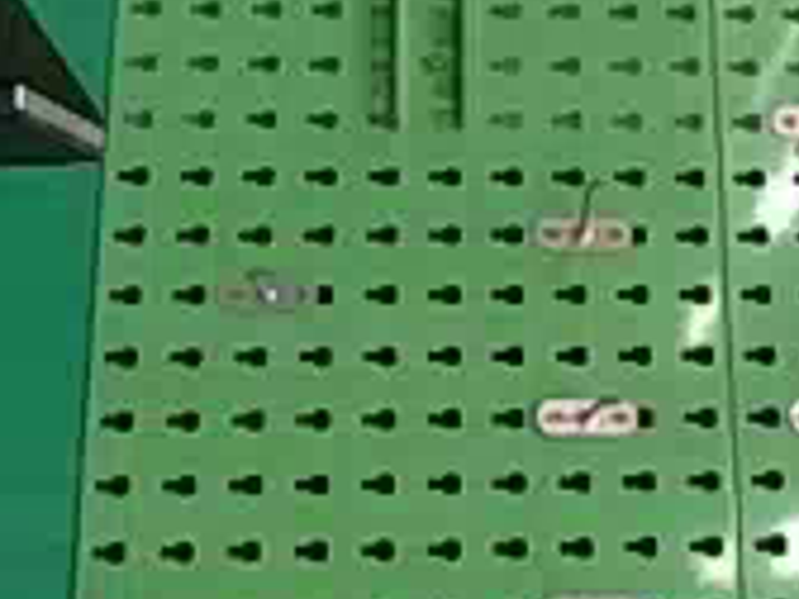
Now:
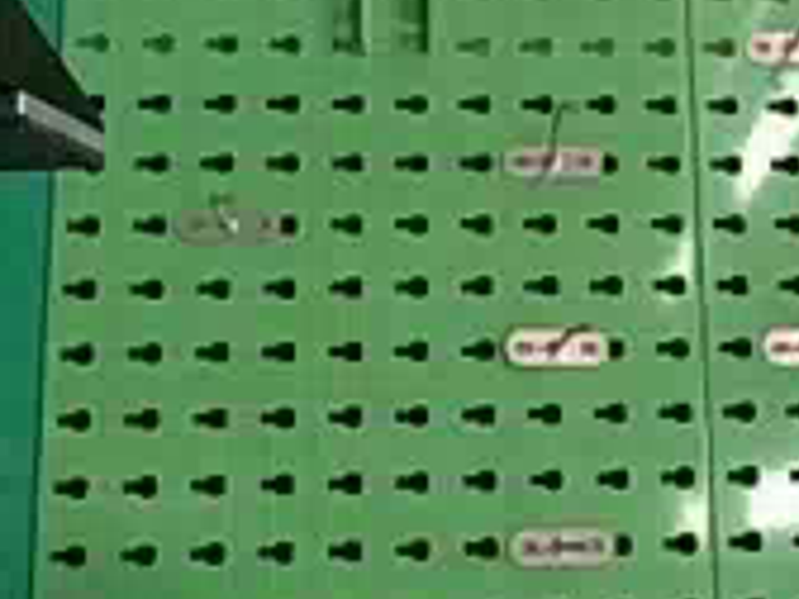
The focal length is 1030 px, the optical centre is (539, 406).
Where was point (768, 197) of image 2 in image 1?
[794, 267]
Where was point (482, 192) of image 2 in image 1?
[513, 263]
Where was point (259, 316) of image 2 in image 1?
[294, 384]
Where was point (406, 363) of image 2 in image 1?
[439, 432]
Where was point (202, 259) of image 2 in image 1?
[239, 328]
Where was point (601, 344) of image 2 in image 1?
[631, 414]
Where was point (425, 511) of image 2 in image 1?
[456, 578]
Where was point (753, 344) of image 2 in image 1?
[781, 414]
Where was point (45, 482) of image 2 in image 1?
[84, 547]
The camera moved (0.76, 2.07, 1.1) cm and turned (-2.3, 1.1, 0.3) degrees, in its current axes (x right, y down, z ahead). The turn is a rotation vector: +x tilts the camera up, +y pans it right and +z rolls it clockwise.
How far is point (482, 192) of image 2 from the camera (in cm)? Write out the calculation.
Match in image 1: (513, 263)
Lens distortion: small
Without the rotation = (513, 263) rotated by (2.3, -1.1, -0.3) degrees = (492, 221)
Shift in y = 221 - 192 = 29 px
Pixels from centre = 221 - 406 = -185 px
Depth = (focal length * move down - pixels from centre * move ahead) / shift = (1030 * 2.07 - (-185) * 1.1) / 29 = (2132.1 - (-203.5)) / 29 = 2335.6 / 29 = 80.5 cm
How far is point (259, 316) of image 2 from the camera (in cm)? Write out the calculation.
Match in image 1: (294, 384)
Lens distortion: small
Without the rotation = (294, 384) rotated by (2.3, -1.1, -0.3) degrees = (272, 344)
Shift in y = 344 - 316 = 28 px
Pixels from centre = 344 - 406 = -62 px
Depth = (focal length * move down - pixels from centre * move ahead) / shift = (1030 * 2.07 - (-62) * 1.1) / 28 = (2132.1 - (-68.2)) / 28 = 2200.3 / 28 = 78.6 cm
